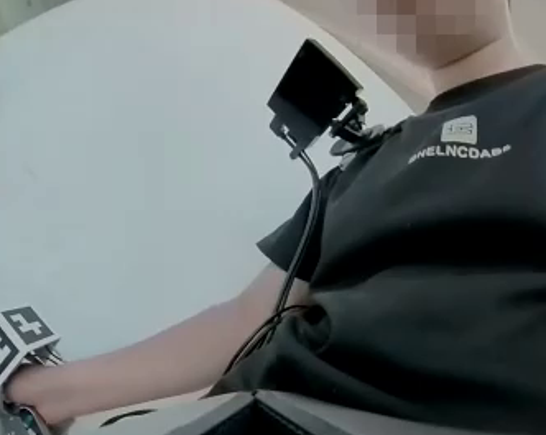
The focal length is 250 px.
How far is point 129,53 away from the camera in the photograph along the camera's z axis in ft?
3.62

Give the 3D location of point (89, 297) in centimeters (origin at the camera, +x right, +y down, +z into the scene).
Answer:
(-45.4, 18.6, 49.6)

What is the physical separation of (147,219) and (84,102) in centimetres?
69.6

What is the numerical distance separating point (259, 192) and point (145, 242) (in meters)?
0.35

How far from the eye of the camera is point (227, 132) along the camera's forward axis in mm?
866

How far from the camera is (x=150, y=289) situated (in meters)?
0.54

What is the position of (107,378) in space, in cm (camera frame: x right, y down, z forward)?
(-17.8, 16.9, 19.6)

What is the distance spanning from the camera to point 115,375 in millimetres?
200

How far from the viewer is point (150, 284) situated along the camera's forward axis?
0.55 metres

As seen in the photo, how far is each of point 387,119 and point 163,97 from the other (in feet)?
3.23

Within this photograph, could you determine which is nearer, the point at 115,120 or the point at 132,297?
the point at 132,297

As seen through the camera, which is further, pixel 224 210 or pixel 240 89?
pixel 240 89

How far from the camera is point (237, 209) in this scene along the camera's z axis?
704 mm

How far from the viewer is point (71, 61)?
1028mm

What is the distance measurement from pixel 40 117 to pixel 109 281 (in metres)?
0.86

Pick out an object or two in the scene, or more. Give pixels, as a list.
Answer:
- dark shirt (508, 253)

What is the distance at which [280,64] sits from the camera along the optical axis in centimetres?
121.4

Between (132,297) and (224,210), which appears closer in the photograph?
(132,297)
